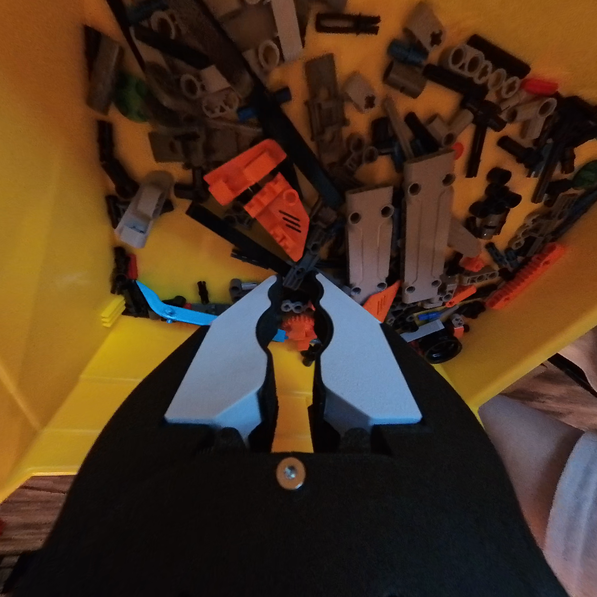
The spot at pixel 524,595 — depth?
37 mm
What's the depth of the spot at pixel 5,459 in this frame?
99 mm
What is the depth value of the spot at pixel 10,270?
81 mm
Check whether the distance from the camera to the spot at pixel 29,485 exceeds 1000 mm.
yes
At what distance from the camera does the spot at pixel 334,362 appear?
79 mm
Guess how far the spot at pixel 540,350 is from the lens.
165 mm
